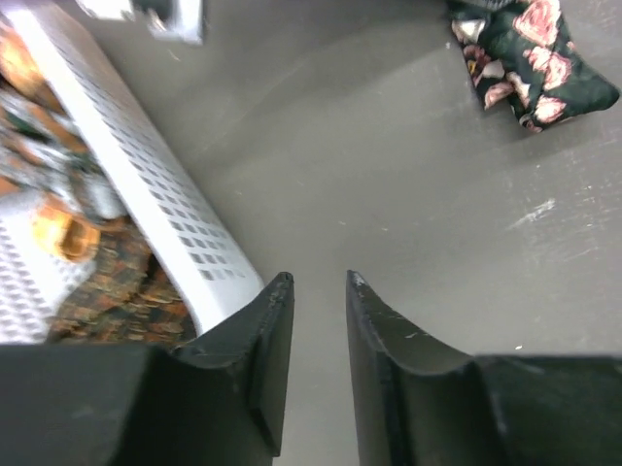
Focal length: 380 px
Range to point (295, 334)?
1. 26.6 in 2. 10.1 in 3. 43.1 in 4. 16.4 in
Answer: 2. 10.1 in
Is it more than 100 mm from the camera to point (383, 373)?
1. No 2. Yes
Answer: 1. No
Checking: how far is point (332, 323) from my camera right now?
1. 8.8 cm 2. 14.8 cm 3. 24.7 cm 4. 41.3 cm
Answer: 3. 24.7 cm
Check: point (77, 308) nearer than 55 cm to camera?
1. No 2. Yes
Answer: 2. Yes
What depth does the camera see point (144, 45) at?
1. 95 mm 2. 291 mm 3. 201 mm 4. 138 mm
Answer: 2. 291 mm
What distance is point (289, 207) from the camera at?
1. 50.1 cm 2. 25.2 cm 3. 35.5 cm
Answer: 2. 25.2 cm
